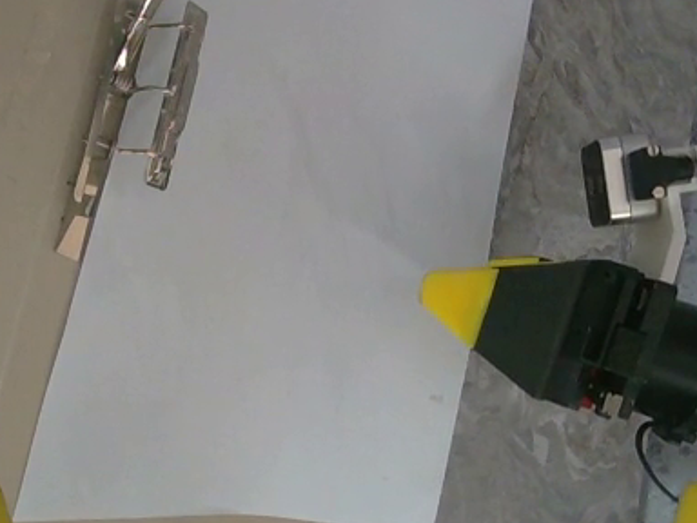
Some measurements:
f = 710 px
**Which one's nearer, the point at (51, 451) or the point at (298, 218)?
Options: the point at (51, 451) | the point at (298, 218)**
the point at (51, 451)

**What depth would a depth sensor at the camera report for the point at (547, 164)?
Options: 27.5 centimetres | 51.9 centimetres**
51.9 centimetres

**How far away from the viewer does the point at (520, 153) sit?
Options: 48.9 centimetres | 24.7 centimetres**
48.9 centimetres

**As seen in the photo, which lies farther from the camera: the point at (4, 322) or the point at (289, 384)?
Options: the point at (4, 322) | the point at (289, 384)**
the point at (289, 384)

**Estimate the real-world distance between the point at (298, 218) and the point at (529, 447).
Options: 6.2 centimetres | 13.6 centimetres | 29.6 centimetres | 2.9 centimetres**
29.6 centimetres

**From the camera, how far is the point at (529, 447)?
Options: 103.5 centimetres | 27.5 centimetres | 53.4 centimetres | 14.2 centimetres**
53.4 centimetres

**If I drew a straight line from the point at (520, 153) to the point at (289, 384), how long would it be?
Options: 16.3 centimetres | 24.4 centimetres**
24.4 centimetres

